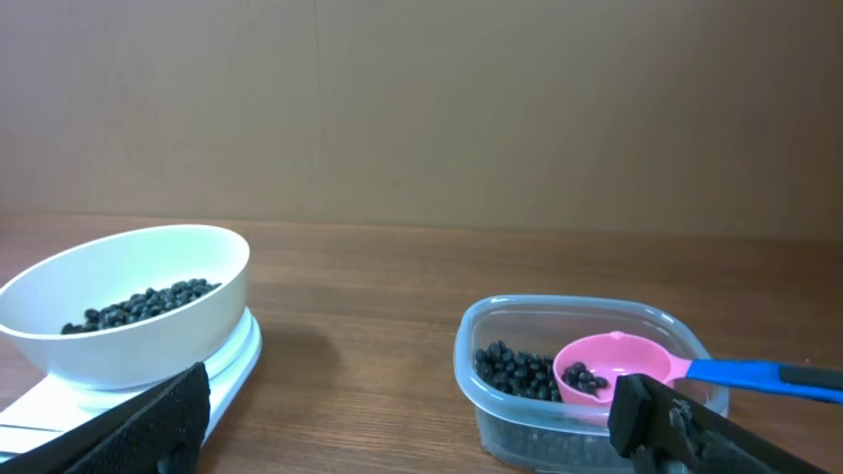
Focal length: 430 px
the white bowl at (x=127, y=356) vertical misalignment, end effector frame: down: 10.7 cm
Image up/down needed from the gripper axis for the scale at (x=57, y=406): down
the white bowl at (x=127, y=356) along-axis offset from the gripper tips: 13.6 cm
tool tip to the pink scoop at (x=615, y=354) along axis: 17.5 cm
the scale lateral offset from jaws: left: 25.8 cm
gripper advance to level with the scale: 15.1 cm
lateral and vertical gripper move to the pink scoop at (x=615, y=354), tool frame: right: 14.4 cm, then down: 13.6 cm
